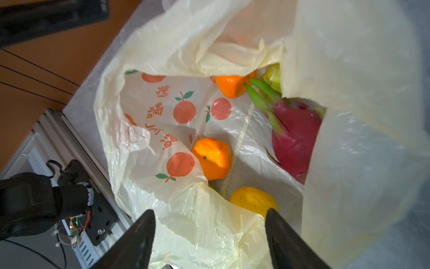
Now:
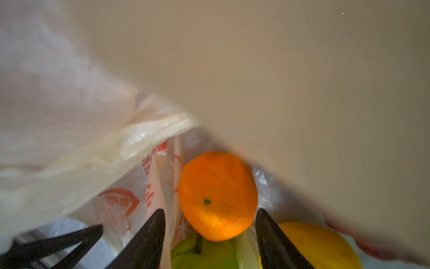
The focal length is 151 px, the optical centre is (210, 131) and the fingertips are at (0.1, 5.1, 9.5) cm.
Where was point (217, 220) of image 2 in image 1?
[208, 167]
